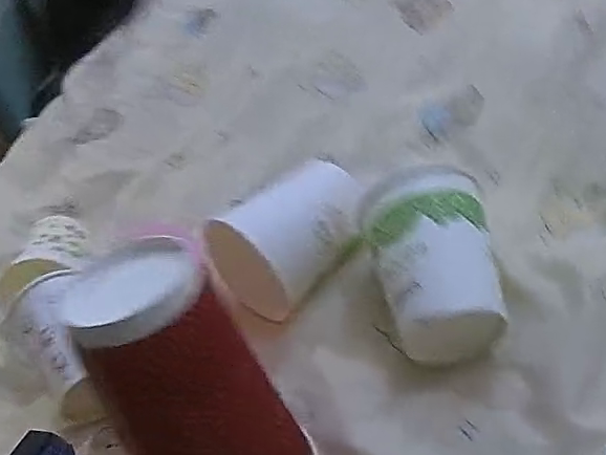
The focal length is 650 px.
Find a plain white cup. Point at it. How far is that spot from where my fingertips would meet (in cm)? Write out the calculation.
Where the fingertips would meet: at (346, 431), depth ≈ 12.9 cm
Plain white cup: at (284, 246), depth ≈ 34.8 cm
Ahead = object depth - fingertip depth = 34.8 - 12.9 = 21.9 cm
Right of the fingertips ≈ -3.1 cm
Down from the fingertips ≈ -4.0 cm
Distance = sqrt(ahead^2 + right^2 + down^2) = sqrt(21.9^2 + (-3.1)^2 + (-4.0)^2) = 22.5 cm
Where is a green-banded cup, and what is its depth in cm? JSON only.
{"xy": [434, 263], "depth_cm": 30.4}
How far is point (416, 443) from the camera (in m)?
0.293
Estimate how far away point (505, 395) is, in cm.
29.9
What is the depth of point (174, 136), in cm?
56.3
